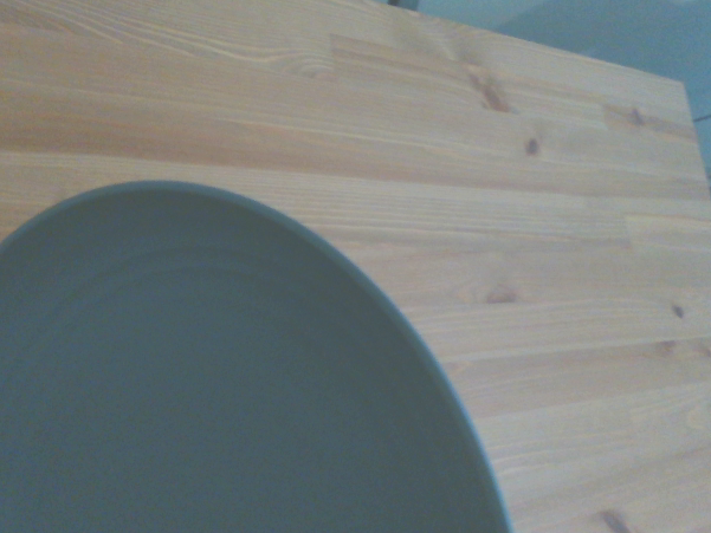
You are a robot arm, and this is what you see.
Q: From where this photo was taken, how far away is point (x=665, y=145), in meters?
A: around 0.824 meters
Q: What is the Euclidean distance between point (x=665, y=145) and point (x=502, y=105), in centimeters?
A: around 25.8 centimeters
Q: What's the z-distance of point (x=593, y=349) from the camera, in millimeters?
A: around 661 millimeters
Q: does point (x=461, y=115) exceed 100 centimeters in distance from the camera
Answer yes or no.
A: no
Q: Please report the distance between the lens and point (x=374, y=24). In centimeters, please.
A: around 61.5 centimeters
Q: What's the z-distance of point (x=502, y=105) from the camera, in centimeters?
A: around 68.0 centimeters
